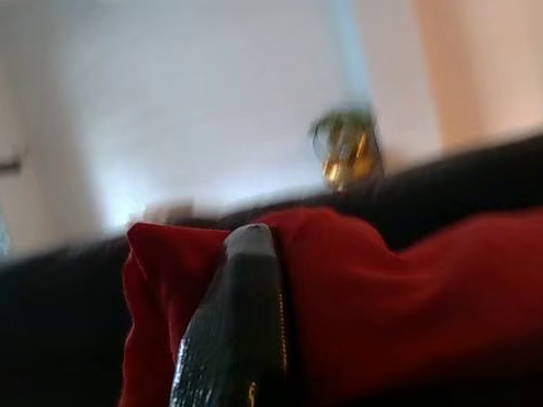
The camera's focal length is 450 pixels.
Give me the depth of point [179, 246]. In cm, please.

9.2 cm

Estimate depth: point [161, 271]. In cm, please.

8.9 cm

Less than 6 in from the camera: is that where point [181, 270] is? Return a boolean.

true

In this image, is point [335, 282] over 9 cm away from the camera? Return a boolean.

false

